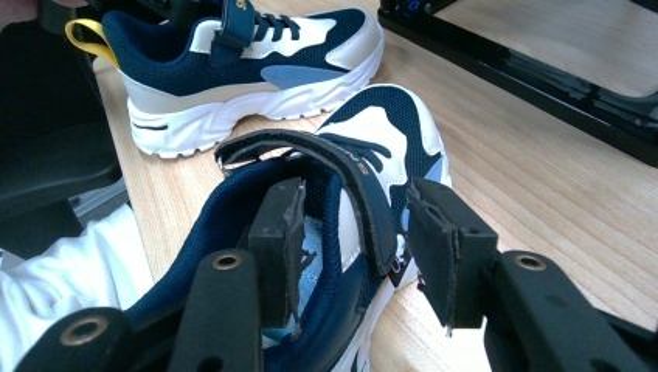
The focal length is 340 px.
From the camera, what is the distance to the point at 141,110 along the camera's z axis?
0.260m

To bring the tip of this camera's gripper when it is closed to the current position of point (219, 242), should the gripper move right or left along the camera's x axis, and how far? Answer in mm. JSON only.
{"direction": "left", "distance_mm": 45}

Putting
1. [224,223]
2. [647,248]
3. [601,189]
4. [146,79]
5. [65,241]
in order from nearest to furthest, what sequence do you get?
[224,223], [647,248], [601,189], [146,79], [65,241]

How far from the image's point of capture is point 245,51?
239 mm

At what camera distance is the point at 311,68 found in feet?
0.838

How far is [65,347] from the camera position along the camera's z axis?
5.0 centimetres

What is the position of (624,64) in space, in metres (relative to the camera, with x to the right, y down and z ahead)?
(0.213, -0.087, 0.241)

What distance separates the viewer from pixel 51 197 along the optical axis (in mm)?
338

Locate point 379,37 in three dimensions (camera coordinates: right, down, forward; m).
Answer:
(0.041, -0.119, 0.272)

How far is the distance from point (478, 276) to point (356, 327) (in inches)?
2.11

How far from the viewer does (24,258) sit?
0.418 metres

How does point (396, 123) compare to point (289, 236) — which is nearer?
point (289, 236)

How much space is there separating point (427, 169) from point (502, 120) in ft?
0.331

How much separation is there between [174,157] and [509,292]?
28.3cm

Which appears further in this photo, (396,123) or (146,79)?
(146,79)

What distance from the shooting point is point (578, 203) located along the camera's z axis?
0.619 feet

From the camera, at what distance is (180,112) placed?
0.258 meters

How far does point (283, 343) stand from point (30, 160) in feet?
1.341

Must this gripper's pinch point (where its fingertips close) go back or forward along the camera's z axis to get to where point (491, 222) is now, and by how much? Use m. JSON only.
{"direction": "forward", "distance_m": 0.081}

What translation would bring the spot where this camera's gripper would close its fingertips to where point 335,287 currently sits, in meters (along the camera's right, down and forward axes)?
(-0.006, 0.025, -0.007)

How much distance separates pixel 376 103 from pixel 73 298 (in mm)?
291

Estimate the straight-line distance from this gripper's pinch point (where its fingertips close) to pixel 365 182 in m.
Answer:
0.011

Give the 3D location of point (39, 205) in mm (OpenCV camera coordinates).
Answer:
(-296, 21, 344)

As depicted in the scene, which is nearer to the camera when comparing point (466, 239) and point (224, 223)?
point (466, 239)

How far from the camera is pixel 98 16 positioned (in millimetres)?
234

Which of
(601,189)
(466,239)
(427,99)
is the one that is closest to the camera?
(466,239)

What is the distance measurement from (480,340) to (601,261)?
0.246 ft
